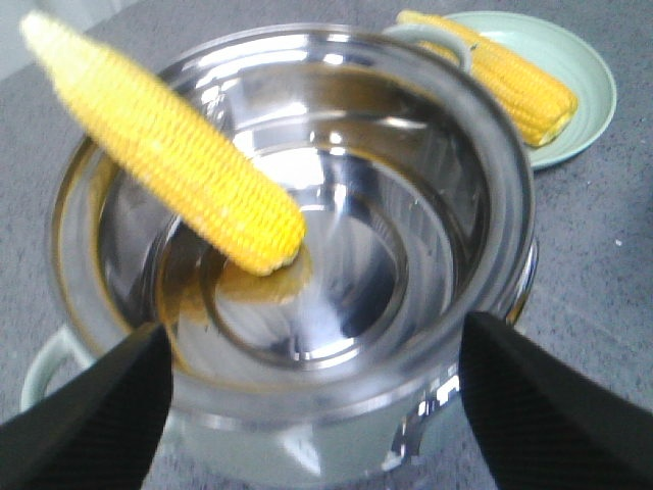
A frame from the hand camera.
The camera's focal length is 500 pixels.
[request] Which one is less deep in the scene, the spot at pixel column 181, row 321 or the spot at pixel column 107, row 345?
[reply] the spot at pixel column 107, row 345
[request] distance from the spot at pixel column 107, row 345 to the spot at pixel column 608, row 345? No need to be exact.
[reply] about 295 mm
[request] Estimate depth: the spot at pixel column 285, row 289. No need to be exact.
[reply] about 331 mm
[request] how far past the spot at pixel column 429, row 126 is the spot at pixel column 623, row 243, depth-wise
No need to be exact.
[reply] about 55 mm
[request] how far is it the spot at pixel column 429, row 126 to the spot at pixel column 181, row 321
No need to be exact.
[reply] about 191 mm
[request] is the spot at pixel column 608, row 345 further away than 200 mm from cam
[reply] yes
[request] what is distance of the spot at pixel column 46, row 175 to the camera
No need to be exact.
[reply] about 445 mm
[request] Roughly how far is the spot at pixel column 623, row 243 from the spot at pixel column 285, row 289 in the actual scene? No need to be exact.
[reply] about 242 mm
